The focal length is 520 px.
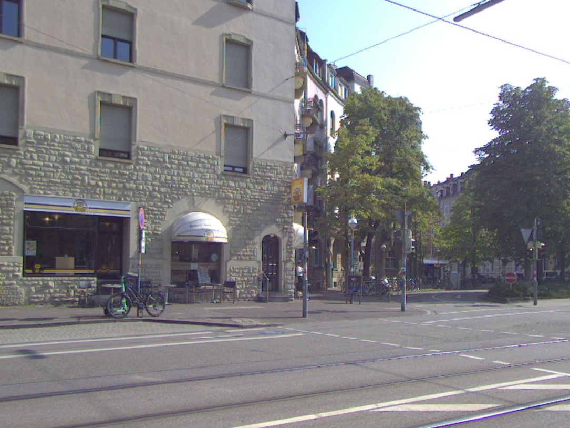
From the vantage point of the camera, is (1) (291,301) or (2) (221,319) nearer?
(2) (221,319)

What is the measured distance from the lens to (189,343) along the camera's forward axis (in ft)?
34.2

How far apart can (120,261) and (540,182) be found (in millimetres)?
24560

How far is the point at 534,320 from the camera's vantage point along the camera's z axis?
15.2 meters

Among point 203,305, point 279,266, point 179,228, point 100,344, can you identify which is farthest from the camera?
point 279,266

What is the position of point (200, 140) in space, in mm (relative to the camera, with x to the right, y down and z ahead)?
(-3403, -2809, 20903)

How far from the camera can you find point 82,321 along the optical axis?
13835 mm

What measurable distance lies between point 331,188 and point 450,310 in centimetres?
1128

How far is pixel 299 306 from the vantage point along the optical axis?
1701 cm

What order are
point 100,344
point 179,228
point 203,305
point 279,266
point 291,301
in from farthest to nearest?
point 279,266 → point 291,301 → point 179,228 → point 203,305 → point 100,344

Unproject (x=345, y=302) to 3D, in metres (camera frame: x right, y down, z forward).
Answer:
(2.57, 3.59, 21.80)

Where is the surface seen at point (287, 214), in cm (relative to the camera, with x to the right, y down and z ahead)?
(10, 3, 2289)

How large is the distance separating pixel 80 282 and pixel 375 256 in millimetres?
36054

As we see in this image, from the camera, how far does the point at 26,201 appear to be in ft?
56.1

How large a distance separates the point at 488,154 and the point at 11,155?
2595 cm

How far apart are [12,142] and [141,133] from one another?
14.5 feet

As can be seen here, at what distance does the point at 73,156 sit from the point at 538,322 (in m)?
15.8

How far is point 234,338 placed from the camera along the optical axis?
11.1m

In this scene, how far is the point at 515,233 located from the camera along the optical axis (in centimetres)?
3271

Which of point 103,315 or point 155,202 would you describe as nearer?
point 103,315

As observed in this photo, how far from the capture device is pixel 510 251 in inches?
1342

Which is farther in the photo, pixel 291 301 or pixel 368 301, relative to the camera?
pixel 368 301

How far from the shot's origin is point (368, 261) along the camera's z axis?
48911 millimetres
